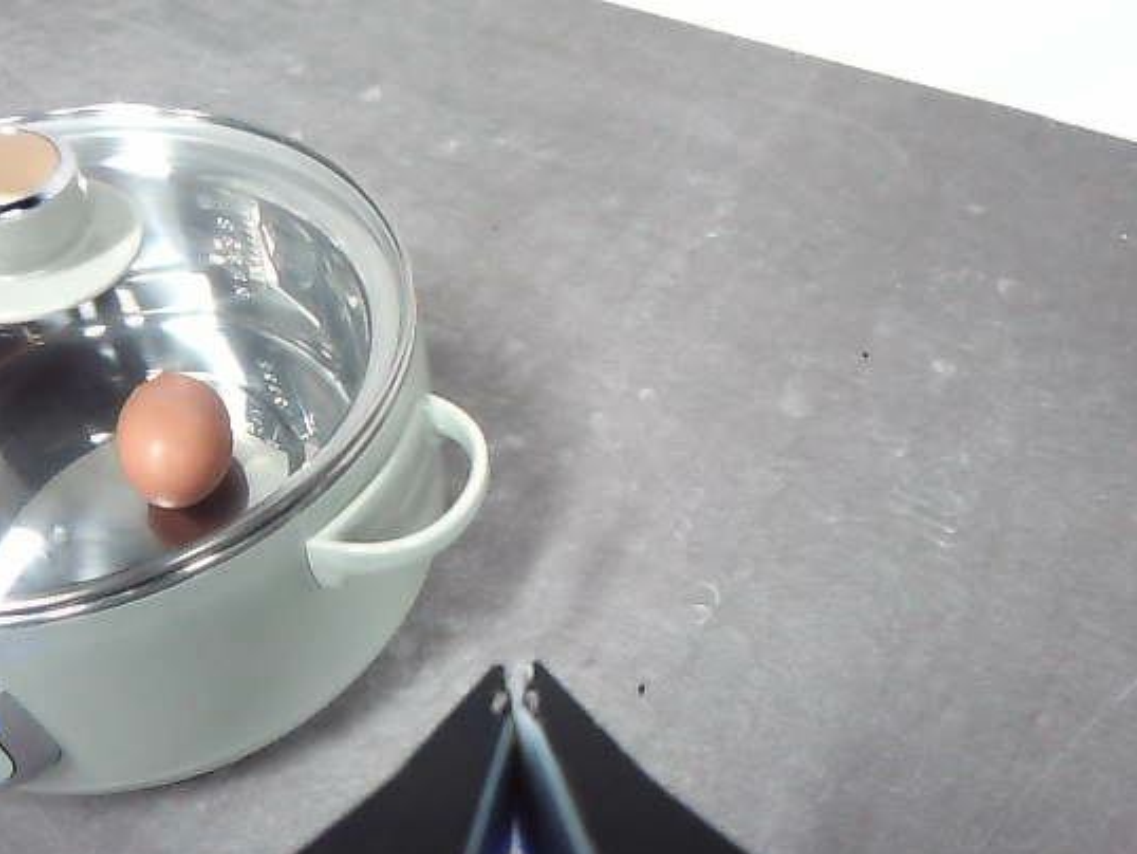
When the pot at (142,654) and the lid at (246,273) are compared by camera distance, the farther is the lid.
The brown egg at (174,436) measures 0.044 m across.
